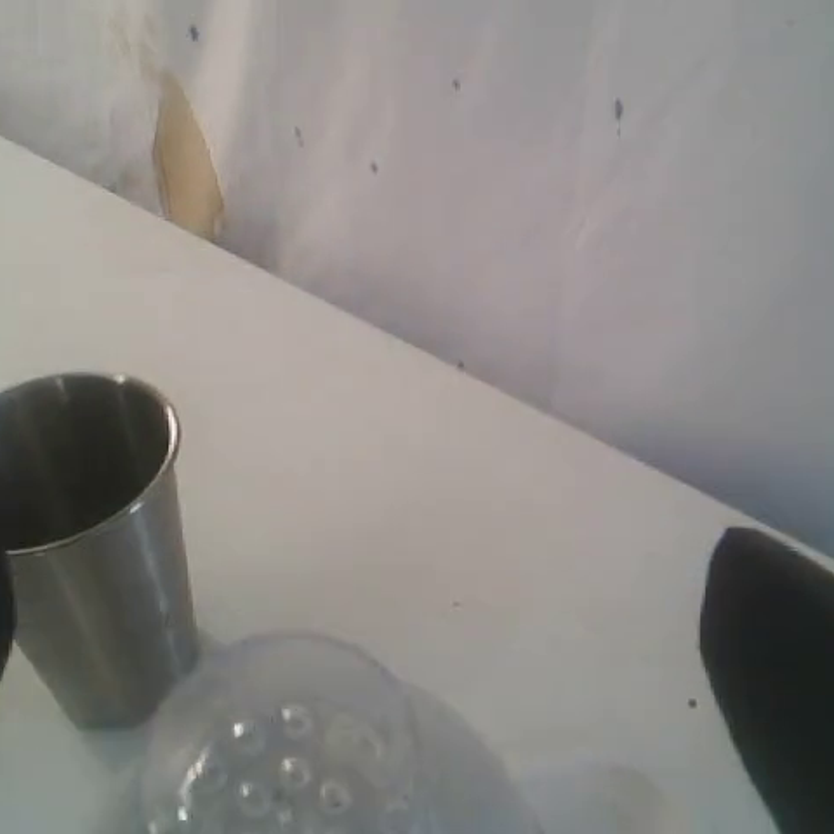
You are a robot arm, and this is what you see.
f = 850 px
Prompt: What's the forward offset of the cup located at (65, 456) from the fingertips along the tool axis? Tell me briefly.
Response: Close to 211 millimeters.

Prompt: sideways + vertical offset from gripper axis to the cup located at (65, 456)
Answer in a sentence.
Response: Go 113 millimeters left and 75 millimeters down.

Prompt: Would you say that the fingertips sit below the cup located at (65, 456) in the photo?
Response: Yes.

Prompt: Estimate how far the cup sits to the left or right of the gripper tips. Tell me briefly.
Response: 113 millimeters left or so.

